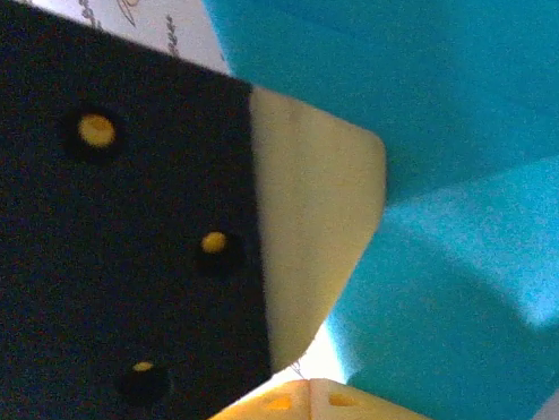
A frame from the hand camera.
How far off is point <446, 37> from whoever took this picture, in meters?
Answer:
0.069 meters
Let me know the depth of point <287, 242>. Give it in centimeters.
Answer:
5.1 centimeters
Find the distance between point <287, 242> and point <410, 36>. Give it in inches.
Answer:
1.7 inches
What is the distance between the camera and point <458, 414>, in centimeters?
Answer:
7.7 centimeters
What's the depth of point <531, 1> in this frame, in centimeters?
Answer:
6.1 centimeters
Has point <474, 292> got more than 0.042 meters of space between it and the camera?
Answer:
Yep
